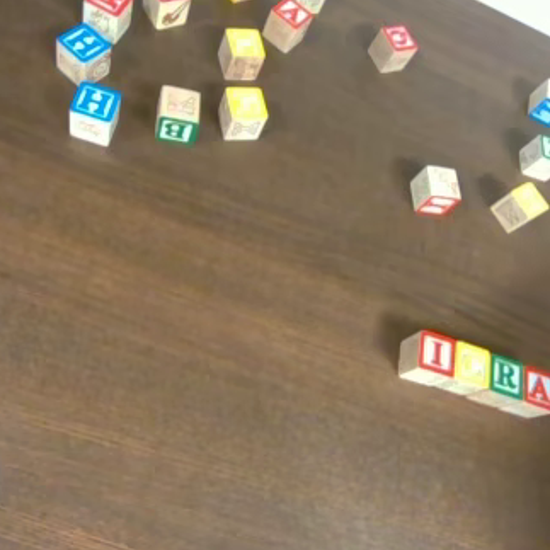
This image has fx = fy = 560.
the wooden cube seen at x=436, y=186 aperture needed ... 1.6 inches
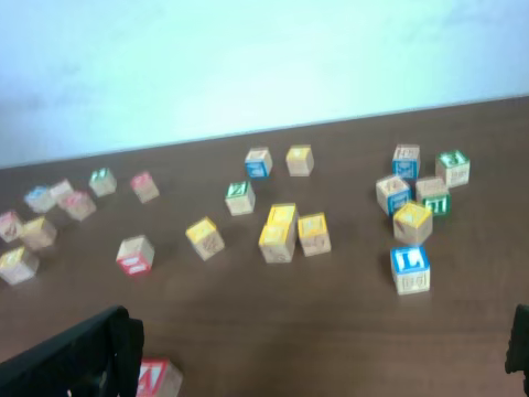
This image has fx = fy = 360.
the block seen at x=410, y=259 aperture needed ... 1.3 inches
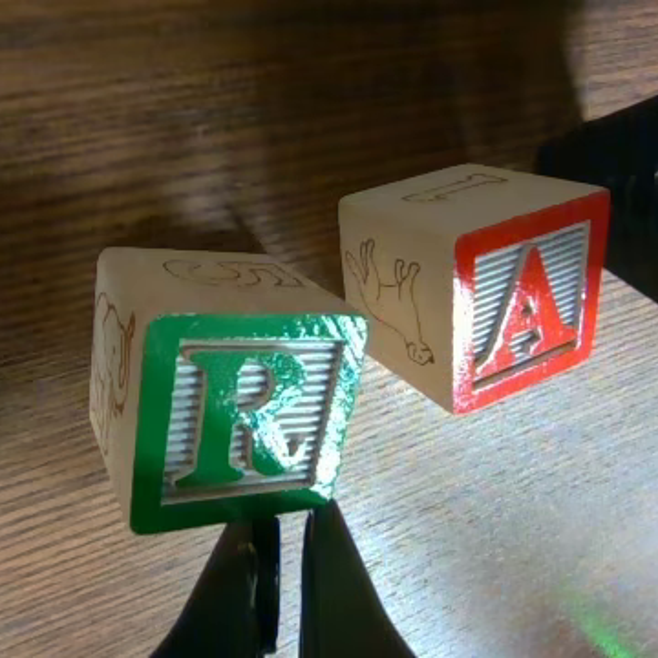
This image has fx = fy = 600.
the cube seen at x=472, y=240 aperture needed ... 1.6 inches
